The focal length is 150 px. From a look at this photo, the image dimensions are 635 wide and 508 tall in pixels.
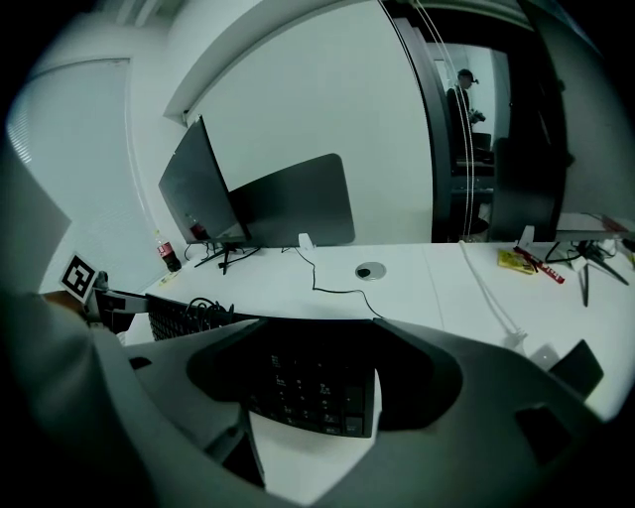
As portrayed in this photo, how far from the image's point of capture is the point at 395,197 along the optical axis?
1.625ft

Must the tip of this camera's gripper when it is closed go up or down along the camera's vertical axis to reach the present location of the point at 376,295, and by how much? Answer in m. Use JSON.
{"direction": "down", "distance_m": 0.028}

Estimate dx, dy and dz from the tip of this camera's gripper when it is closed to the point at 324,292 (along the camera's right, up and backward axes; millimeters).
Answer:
(18, -32, -189)

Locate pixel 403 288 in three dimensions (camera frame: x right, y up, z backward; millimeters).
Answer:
(152, -70, -249)

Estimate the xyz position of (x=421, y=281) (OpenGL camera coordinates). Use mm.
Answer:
(191, -59, -250)

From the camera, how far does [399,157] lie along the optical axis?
0.42 metres

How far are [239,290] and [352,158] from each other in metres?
0.56

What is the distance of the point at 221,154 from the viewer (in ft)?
2.20

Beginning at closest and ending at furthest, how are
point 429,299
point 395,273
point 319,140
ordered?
point 429,299 < point 395,273 < point 319,140

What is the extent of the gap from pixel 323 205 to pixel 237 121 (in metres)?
0.67

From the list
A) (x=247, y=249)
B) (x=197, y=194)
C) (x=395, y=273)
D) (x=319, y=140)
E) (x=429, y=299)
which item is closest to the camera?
(x=429, y=299)

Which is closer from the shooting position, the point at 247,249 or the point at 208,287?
the point at 208,287

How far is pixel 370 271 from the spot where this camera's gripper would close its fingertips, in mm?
241

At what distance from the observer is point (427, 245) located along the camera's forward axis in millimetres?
340

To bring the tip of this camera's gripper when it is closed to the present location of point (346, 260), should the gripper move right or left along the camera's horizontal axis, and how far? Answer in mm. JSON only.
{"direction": "right", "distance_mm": 76}

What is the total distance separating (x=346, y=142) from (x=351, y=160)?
66 mm

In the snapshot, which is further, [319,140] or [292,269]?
[319,140]

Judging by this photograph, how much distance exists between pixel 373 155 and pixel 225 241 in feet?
1.94

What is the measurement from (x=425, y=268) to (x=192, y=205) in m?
0.74

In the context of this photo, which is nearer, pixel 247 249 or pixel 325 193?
pixel 325 193

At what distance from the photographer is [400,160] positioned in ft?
1.41

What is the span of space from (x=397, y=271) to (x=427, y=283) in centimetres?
6.6

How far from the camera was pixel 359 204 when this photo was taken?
1.819ft

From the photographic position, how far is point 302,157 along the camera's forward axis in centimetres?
54.2

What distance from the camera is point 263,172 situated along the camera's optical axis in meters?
0.64

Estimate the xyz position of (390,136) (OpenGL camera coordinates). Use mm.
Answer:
(234, 375, -401)

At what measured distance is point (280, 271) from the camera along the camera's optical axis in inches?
16.11
